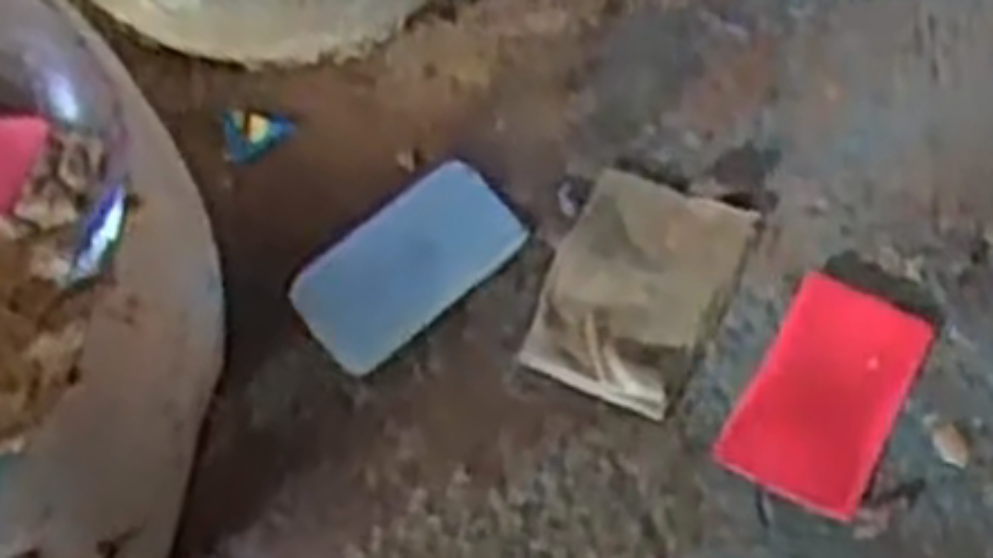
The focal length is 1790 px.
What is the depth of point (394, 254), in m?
0.595
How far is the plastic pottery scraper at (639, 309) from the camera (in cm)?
59.8
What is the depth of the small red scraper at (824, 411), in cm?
57.7
